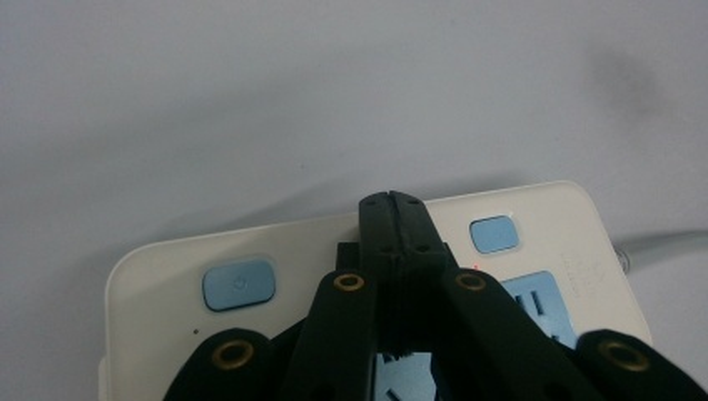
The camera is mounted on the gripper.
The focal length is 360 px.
i need the depth for the blue button at <495, 238>
In inches, please. Leave out the unit.
4.8
Quick check: width of the blue button at <495, 238>, in inches? Leave out the unit.
0.4
Please give distance of the blue button at <495, 238> from the power strip at <516, 231>. In inches, please. Leave out the unit.
0.4
